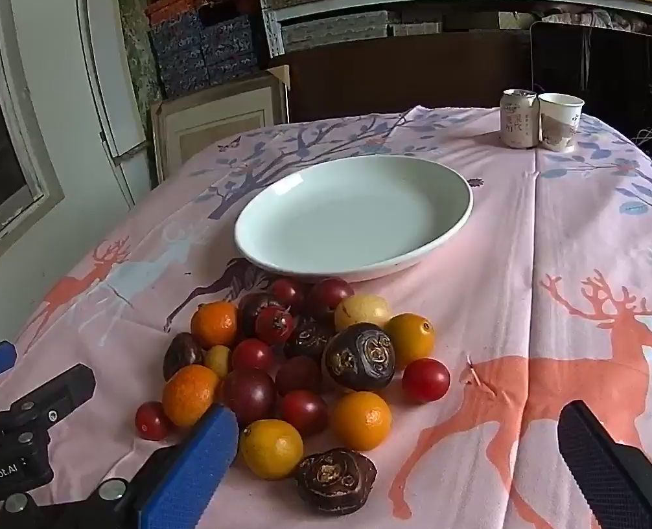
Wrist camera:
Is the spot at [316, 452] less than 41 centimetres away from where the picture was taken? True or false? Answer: true
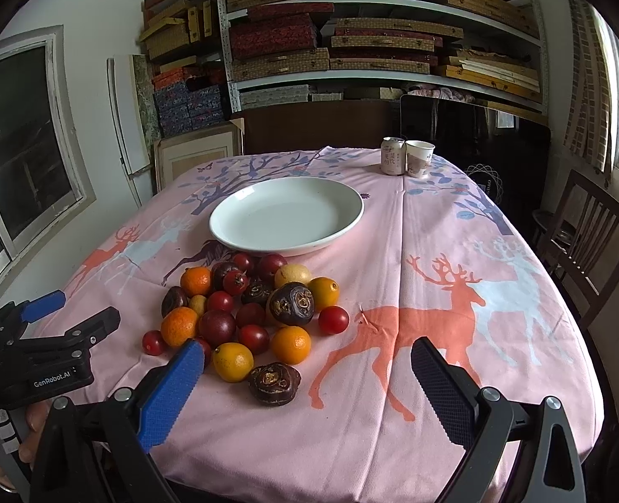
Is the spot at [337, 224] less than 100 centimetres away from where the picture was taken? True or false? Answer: true
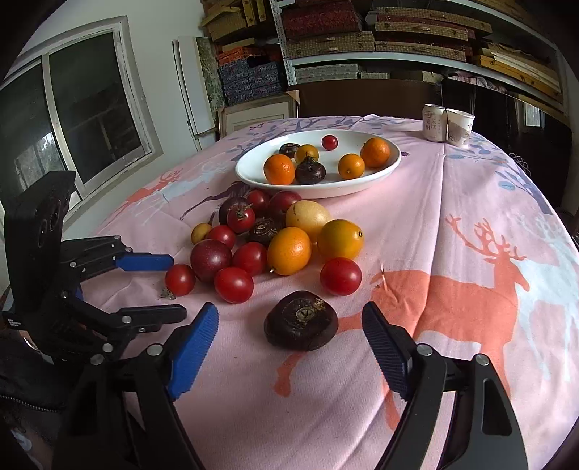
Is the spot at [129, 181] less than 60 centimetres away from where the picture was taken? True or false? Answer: false
